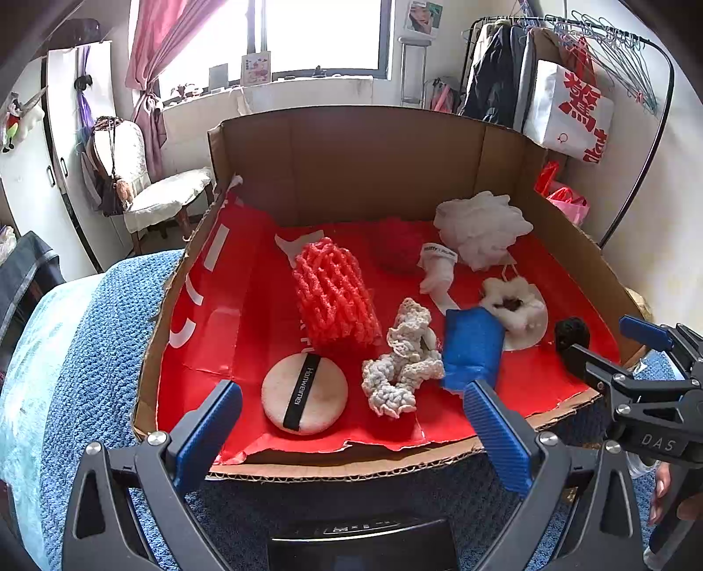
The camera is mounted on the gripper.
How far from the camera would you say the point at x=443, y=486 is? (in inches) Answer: 5.0 inches.
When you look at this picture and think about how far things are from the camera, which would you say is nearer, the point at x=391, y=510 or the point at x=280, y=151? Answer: The point at x=391, y=510.
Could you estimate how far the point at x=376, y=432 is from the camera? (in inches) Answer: 5.7 inches.
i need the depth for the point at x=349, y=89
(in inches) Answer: 48.1 inches.
